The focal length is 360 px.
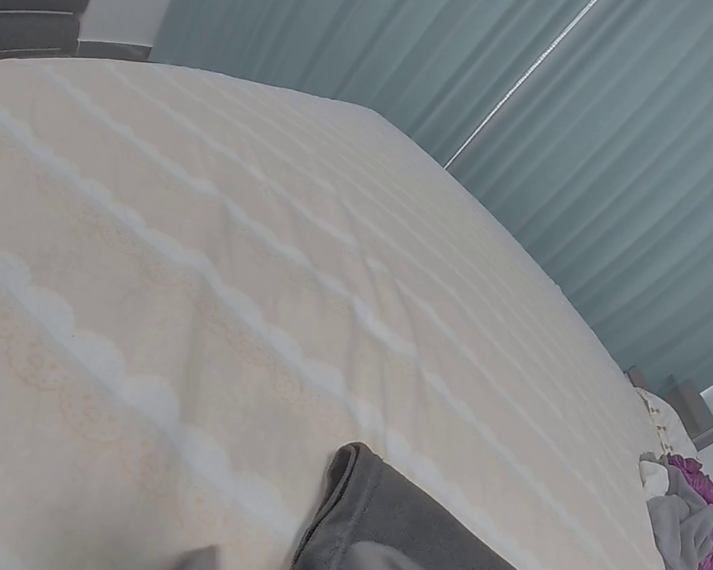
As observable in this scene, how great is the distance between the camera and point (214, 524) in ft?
0.315

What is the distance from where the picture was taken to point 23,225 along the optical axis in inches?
4.94

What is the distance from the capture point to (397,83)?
141.8 centimetres

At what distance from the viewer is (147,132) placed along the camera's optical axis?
0.257 m

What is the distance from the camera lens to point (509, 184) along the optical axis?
1422mm

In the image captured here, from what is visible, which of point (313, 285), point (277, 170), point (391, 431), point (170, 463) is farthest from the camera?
point (277, 170)

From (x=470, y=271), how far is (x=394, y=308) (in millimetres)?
267

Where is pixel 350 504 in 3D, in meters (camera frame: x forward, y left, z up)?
(0.121, 0.000, -0.083)

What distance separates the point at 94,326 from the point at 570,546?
1.239 ft

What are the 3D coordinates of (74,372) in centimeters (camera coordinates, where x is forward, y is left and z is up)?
(10.0, 9.9, -2.7)

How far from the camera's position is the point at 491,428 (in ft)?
0.867

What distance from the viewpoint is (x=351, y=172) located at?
48.9 centimetres

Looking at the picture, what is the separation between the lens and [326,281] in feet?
0.821

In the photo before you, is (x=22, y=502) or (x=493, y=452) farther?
(x=493, y=452)

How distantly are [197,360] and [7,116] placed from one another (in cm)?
22.7

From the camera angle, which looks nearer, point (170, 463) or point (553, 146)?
point (170, 463)

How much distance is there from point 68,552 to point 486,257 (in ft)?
2.278

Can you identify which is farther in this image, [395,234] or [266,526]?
[395,234]

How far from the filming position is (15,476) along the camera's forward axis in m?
0.064

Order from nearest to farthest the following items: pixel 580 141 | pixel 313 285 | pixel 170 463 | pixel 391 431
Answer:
pixel 170 463, pixel 391 431, pixel 313 285, pixel 580 141

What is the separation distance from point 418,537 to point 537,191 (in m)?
1.520

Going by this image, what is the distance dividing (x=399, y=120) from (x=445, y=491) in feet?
4.973

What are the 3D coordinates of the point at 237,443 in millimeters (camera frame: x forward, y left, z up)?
(125, 46, -61)
